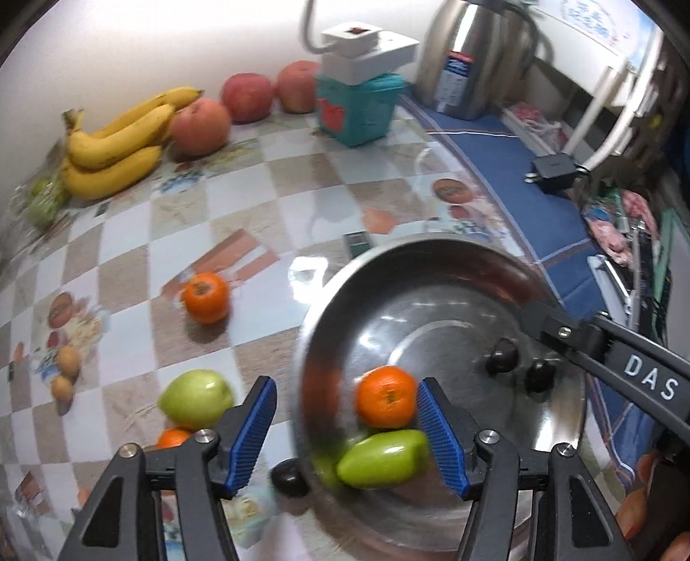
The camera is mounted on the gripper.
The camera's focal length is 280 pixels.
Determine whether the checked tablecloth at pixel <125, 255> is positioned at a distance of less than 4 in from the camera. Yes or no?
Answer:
No
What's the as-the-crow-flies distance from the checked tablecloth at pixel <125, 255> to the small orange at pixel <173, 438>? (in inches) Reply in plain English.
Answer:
The direct distance between the checked tablecloth at pixel <125, 255> and the small orange at pixel <173, 438> works out to 7.4 in.
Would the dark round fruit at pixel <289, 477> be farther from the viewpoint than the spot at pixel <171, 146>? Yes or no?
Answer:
No
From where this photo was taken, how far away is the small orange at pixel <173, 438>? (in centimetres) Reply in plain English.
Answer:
From where the picture was taken, the small orange at pixel <173, 438> is about 12.6 cm away.
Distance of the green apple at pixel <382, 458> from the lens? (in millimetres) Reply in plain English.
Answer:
The green apple at pixel <382, 458> sits 134 mm from the camera.
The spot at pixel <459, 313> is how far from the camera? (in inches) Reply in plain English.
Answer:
Along the camera's viewing axis, the spot at pixel <459, 313> is 8.5 in out.
